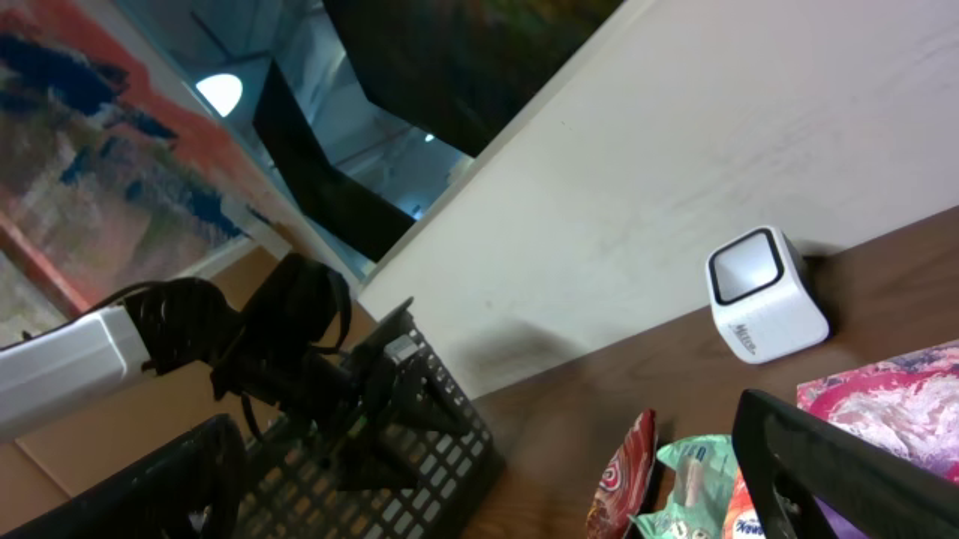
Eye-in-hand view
Does the teal packet at [700, 457] appear on the left or right relative to the tool tip? Answer in a sentence.
The answer is right.
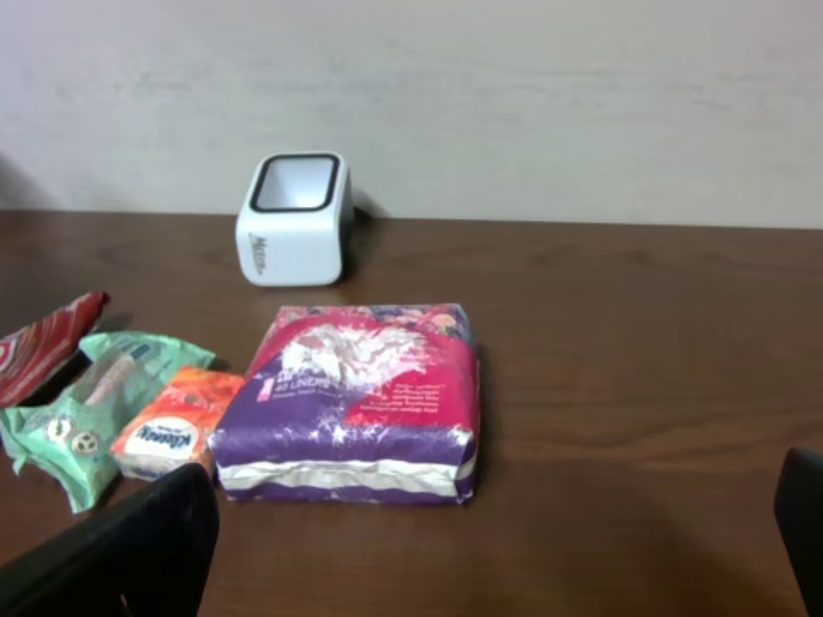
Does the teal packet at [57, 434] appear on the left or right relative to the tool tip? Answer in a sentence.
The answer is left.
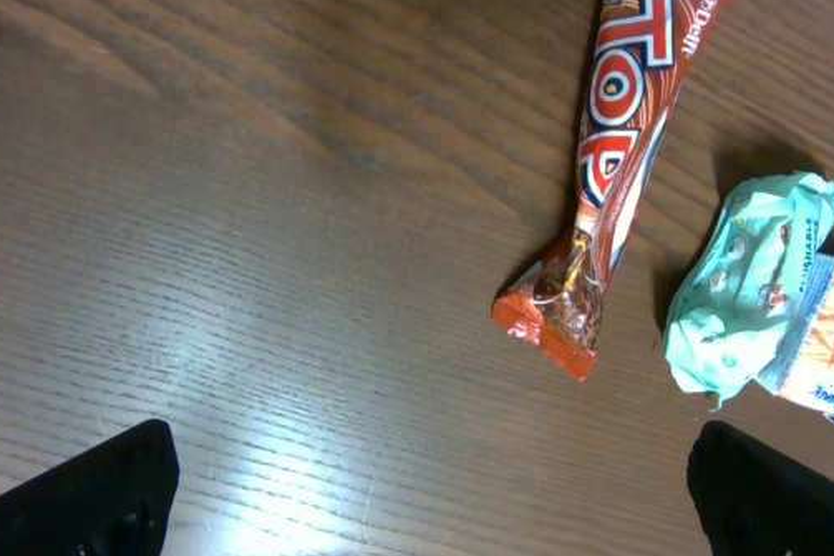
Does the red snack bag at [662, 9] appear on the left or right relative to the tool tip? Answer in a sentence.
The answer is right.
